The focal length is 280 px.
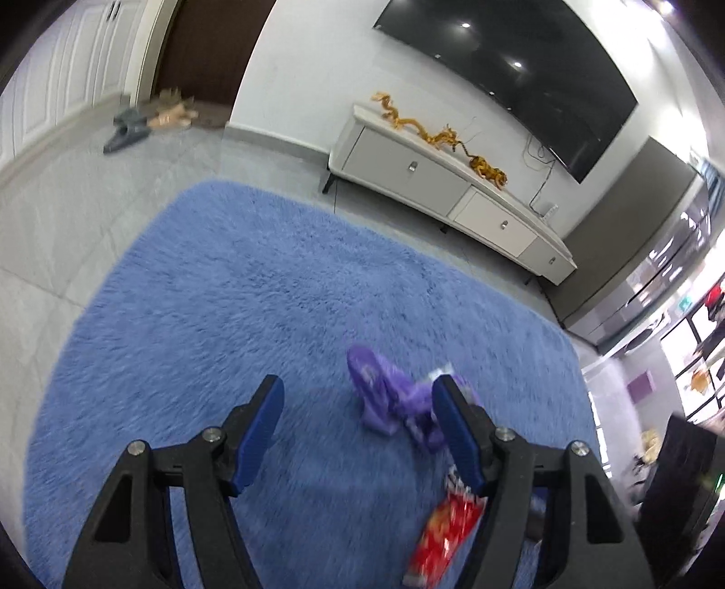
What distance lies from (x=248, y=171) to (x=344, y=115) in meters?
0.554

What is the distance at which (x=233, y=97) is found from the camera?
1371mm

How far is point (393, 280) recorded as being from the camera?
244 mm

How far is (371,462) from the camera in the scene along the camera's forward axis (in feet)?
0.463

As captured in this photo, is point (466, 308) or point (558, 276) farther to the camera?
point (558, 276)

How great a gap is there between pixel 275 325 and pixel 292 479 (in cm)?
9.3

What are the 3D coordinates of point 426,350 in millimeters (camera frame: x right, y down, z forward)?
(54, 35, 214)

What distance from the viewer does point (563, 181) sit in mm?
1376

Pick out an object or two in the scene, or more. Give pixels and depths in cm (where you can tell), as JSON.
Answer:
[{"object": "purple wrapper", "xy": [384, 399], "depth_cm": 15.2}, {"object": "dark screen", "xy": [521, 68]}]

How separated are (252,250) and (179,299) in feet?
0.227

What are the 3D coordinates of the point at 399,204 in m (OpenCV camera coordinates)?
(0.236, -0.581, 1.512)

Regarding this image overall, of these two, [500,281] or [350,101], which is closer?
[350,101]

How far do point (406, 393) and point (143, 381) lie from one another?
0.149m

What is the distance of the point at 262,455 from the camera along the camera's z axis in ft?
0.264

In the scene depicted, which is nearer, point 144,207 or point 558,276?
point 144,207

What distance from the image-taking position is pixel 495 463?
6.6cm

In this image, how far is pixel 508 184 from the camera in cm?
144.4

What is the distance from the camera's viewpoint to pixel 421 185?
47.72 inches
